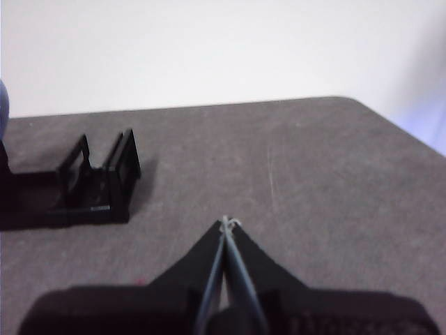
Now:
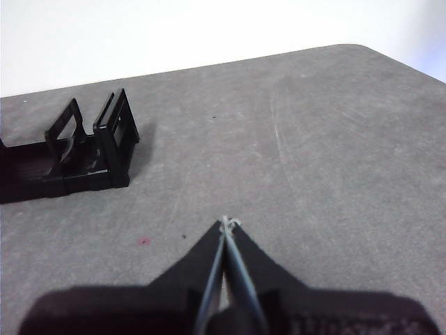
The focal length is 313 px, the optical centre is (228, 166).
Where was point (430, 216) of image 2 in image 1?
[407, 278]
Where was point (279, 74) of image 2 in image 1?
[277, 121]
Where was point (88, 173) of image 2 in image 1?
[91, 208]
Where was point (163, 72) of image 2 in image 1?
[167, 107]
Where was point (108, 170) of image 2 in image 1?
[110, 206]
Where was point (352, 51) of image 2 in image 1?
[345, 105]
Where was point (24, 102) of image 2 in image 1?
[30, 125]
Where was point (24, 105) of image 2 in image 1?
[29, 128]
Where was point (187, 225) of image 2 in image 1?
hidden
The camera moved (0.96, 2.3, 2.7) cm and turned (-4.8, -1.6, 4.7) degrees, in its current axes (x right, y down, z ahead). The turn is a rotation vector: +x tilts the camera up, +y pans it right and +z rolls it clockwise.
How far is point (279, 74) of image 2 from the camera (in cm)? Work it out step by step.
In image 1: (277, 121)
Lens distortion: small
Corrected for the turn = (277, 121) rotated by (4.8, 1.6, -4.7) degrees = (282, 89)
Parallax in y = 89 - 74 = 15 px
Pixels from centre = 89 - 166 = -77 px
Depth = (focal length * move down - pixels from centre * move ahead) / parallax = (313 * 2.3 - (-77) * 2.7) / 15 = (719.9 - (-207.9)) / 15 = 927.8 / 15 = 61.9 cm
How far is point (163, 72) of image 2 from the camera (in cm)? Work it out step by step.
In image 1: (167, 107)
Lens distortion: small
Corrected for the turn = (167, 107) rotated by (4.8, 1.6, -4.7) degrees = (169, 85)
Parallax in y = 85 - 72 = 13 px
Pixels from centre = 85 - 166 = -81 px
Depth = (focal length * move down - pixels from centre * move ahead) / parallax = (313 * 2.3 - (-81) * 2.7) / 13 = (719.9 - (-218.7)) / 13 = 938.6 / 13 = 72.2 cm
